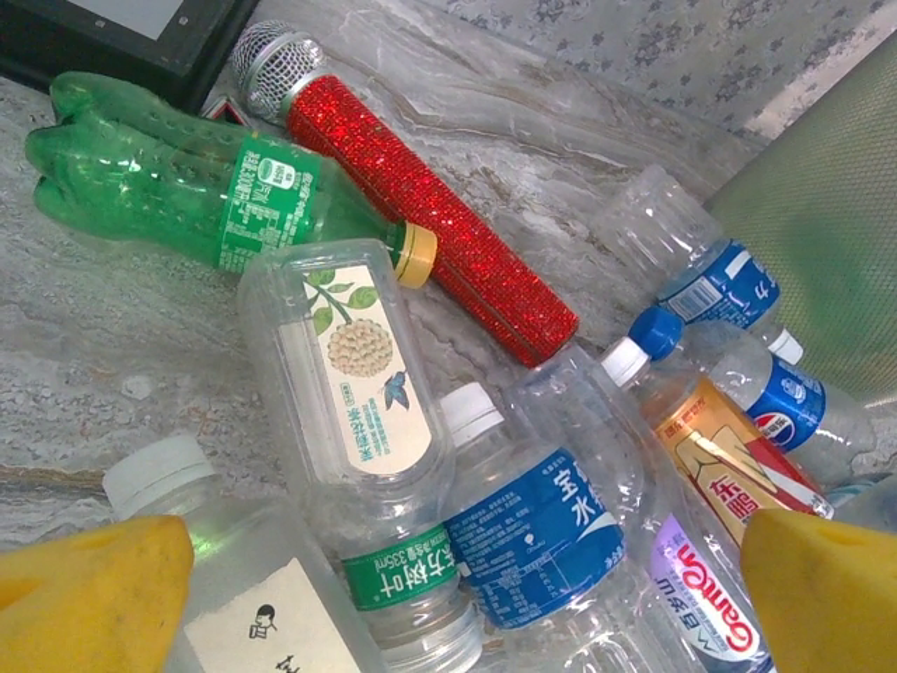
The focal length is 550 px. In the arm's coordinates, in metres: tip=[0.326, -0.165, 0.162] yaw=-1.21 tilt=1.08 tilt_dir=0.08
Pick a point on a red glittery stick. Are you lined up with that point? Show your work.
Red glittery stick: at (478, 269)
Spot straight below the gripper: (326, 601)
Offset right in the picture ≈ 0.064 m
Offset up in the picture ≈ 0.160 m
Picture right, in the arm's axes = (cos(yaw), sin(yaw)) = (cos(-1.21), sin(-1.21)) = (0.353, -0.936)
Picture up, in the arm's axes = (-sin(yaw), cos(yaw)) = (0.936, 0.353)
Move = offset right × picture right + offset up × picture up = 0.064 × (0.353, -0.936) + 0.160 × (0.936, 0.353) = (0.172, -0.003) m
New position = tip + move = (0.326, -0.165) + (0.172, -0.003) = (0.498, -0.168) m
Distance to move = √(0.172² + (-0.003)²) = 0.172 m
Lined up (within 0.02 m)? 0.172 ≥ 0.02, so no
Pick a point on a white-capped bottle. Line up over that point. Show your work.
White-capped bottle: at (552, 578)
Spot straight below the gripper: (326, 601)
Offset right in the picture ≈ 0.080 m
Offset up in the picture ≈ 0.011 m
Picture right, in the arm's axes = (cos(yaw), sin(yaw)) = (cos(-1.21), sin(-1.21)) = (0.353, -0.936)
Picture up, in the arm's axes = (-sin(yaw), cos(yaw)) = (0.936, 0.353)
Move = offset right × picture right + offset up × picture up = 0.080 × (0.353, -0.936) + 0.011 × (0.936, 0.353) = (0.039, -0.071) m
New position = tip + move = (0.326, -0.165) + (0.039, -0.071) = (0.365, -0.236) m
Distance to move = √(0.039² + (-0.071)²) = 0.081 m
Lined up to begin with (within 0.02 m)? 0.081 ≥ 0.02, so no
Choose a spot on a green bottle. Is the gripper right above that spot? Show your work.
Green bottle: at (135, 168)
Spot straight below the gripper: (326, 601)
Offset right in the picture ≈ -0.089 m
Offset up in the picture ≈ 0.140 m
Picture right, in the arm's axes = (cos(yaw), sin(yaw)) = (cos(-1.21), sin(-1.21)) = (0.353, -0.936)
Picture up, in the arm's axes = (-sin(yaw), cos(yaw)) = (0.936, 0.353)
Move = offset right × picture right + offset up × picture up = -0.089 × (0.353, -0.936) + 0.140 × (0.936, 0.353) = (0.100, 0.133) m
New position = tip + move = (0.326, -0.165) + (0.100, 0.133) = (0.426, -0.032) m
Distance to move = √(0.100² + 0.133²) = 0.166 m
Lined up (within 0.02 m)? 0.166 ≥ 0.02, so no
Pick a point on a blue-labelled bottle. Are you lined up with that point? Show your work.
Blue-labelled bottle: at (702, 274)
Spot straight below the gripper: (326, 601)
Offset right in the picture ≈ 0.214 m
Offset up in the picture ≈ 0.197 m
Picture right, in the arm's axes = (cos(yaw), sin(yaw)) = (cos(-1.21), sin(-1.21)) = (0.353, -0.936)
Picture up, in the arm's axes = (-sin(yaw), cos(yaw)) = (0.936, 0.353)
Move = offset right × picture right + offset up × picture up = 0.214 × (0.353, -0.936) + 0.197 × (0.936, 0.353) = (0.260, -0.131) m
New position = tip + move = (0.326, -0.165) + (0.260, -0.131) = (0.586, -0.296) m
Distance to move = √(0.260² + (-0.131)²) = 0.291 m
Lined up (within 0.02 m)? 0.291 ≥ 0.02, so no
